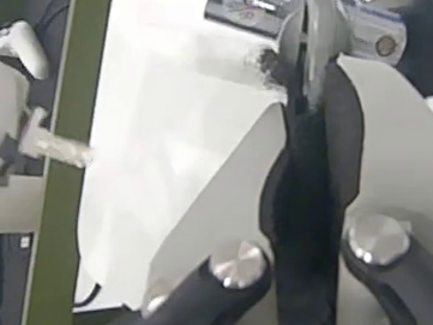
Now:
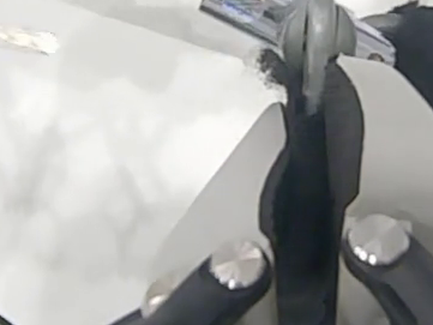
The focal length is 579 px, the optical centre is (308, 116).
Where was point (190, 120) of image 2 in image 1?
hidden
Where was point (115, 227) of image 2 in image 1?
hidden
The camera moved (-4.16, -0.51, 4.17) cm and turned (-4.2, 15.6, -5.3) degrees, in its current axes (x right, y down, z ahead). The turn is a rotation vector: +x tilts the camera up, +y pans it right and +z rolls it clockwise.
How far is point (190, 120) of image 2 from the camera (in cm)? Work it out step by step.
Same point in image 1: hidden, so can't triangulate
Depth ≈ 30.3 cm
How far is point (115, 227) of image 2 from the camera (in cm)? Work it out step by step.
Same point in image 1: hidden, so can't triangulate
Depth ≈ 32.0 cm
